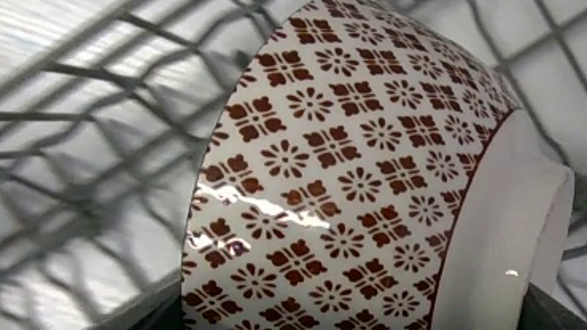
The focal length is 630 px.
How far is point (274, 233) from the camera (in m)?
0.11
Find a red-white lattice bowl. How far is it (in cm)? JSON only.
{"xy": [380, 206], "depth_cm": 11.1}
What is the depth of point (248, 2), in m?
0.29
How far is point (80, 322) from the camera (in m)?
0.30
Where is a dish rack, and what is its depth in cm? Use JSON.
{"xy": [16, 225], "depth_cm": 29.5}
